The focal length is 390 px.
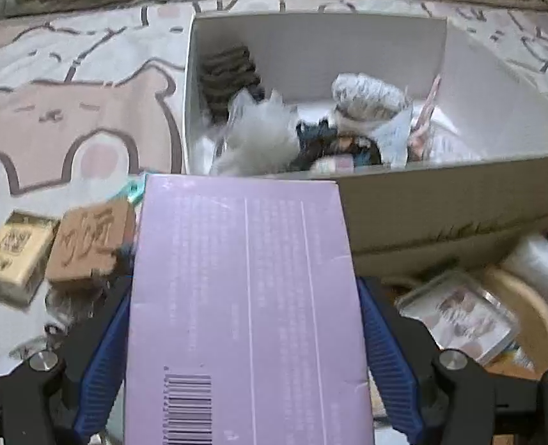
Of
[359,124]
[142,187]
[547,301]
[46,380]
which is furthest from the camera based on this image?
[359,124]

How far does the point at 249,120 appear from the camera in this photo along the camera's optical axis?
27.5cm

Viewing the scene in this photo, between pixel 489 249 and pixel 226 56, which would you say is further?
pixel 226 56

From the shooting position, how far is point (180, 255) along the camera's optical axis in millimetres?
107

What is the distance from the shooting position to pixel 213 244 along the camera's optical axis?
0.366 feet

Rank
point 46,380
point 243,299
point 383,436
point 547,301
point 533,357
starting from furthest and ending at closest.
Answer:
point 547,301
point 533,357
point 383,436
point 243,299
point 46,380

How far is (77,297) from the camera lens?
0.828 ft

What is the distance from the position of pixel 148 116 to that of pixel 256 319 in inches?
15.55

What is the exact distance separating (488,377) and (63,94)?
22.07 inches

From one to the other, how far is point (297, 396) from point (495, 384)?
47 mm

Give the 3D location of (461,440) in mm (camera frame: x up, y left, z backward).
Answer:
(-41, -35, -59)

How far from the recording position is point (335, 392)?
0.093m

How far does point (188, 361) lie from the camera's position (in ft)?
0.300

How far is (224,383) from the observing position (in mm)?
90

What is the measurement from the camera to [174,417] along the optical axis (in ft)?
0.271

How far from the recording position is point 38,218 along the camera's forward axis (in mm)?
287

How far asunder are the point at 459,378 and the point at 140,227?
0.093m

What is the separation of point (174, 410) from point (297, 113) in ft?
1.202

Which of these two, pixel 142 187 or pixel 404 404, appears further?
pixel 142 187

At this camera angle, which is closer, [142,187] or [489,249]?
[489,249]

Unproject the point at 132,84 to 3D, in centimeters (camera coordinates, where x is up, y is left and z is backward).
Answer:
(18.8, 19.4, -48.9)

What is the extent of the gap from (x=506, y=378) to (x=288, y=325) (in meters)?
0.058

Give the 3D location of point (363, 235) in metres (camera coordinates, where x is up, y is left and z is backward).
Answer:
(-0.009, -0.056, -0.240)
